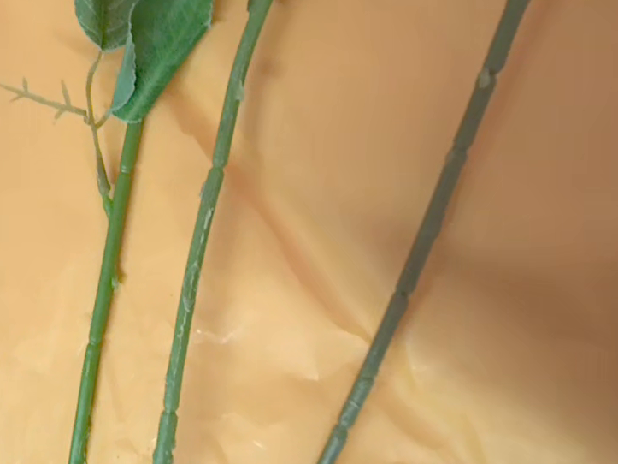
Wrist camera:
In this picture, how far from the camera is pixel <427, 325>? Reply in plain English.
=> From the lens, pixel <427, 325> is about 6.5 inches away.
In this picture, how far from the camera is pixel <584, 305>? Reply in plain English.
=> From the lens, pixel <584, 305> is about 6.2 inches away.
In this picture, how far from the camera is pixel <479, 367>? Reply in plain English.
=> From the lens, pixel <479, 367> is about 6.4 inches away.
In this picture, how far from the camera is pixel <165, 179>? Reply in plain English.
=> From the lens, pixel <165, 179> is about 7.4 inches away.
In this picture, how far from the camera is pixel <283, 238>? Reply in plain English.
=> From the lens, pixel <283, 238> is about 6.9 inches away.
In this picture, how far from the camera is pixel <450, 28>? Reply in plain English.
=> From the lens, pixel <450, 28> is about 6.6 inches away.
